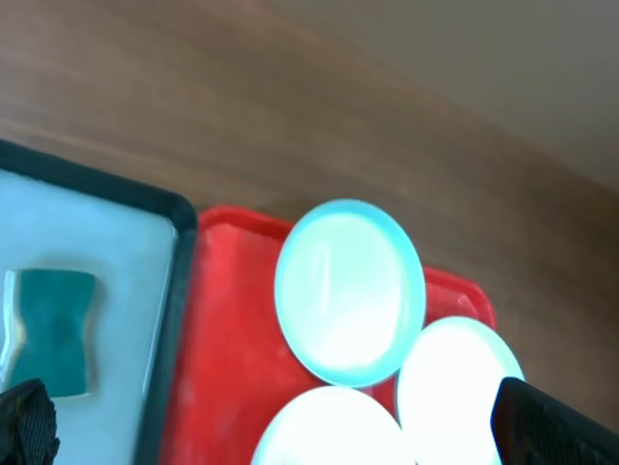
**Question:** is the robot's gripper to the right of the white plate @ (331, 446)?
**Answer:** Nope.

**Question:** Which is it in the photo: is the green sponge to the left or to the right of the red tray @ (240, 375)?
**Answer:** Left.

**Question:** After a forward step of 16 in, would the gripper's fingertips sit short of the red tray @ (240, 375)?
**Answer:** Nope.

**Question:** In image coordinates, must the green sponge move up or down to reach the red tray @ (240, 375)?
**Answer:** Down.

